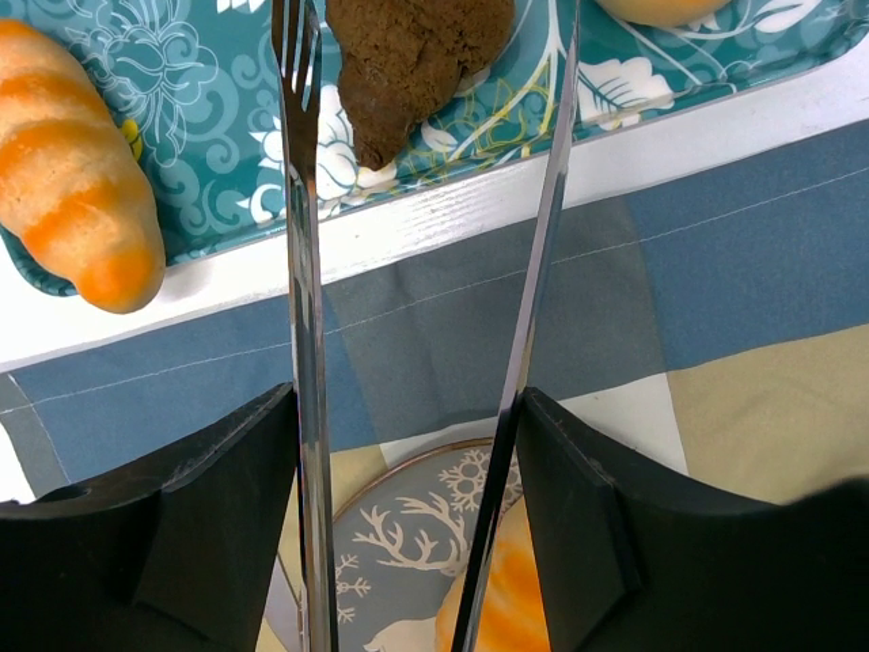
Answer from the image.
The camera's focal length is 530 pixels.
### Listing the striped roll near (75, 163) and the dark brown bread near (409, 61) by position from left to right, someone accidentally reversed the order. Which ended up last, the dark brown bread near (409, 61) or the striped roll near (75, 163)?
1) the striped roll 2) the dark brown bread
1) the striped roll

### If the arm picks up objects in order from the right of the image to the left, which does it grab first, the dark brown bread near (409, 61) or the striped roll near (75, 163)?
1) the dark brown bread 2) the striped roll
1) the dark brown bread

